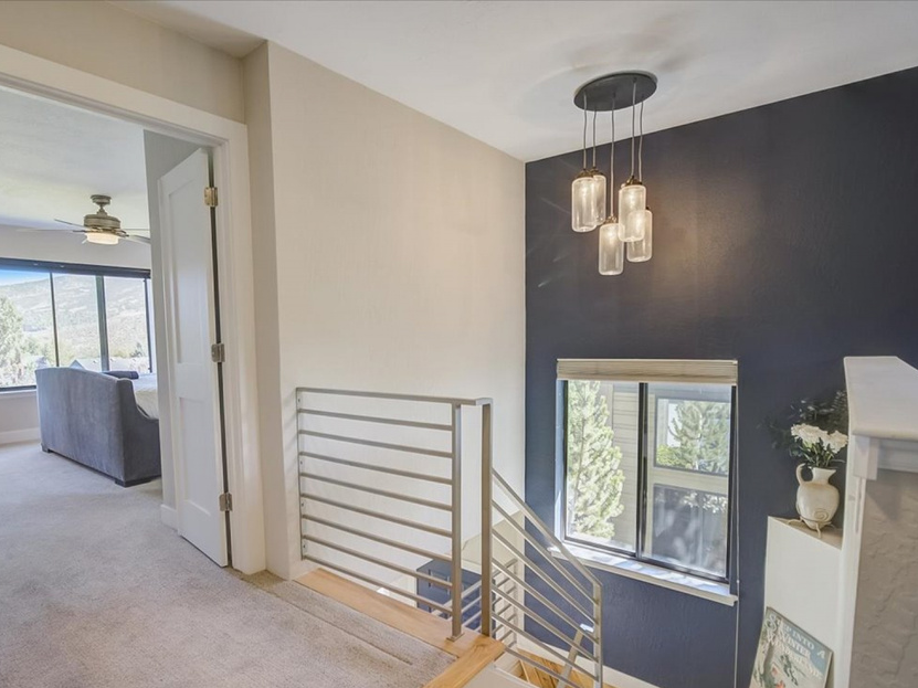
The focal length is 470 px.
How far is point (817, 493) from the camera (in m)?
2.725
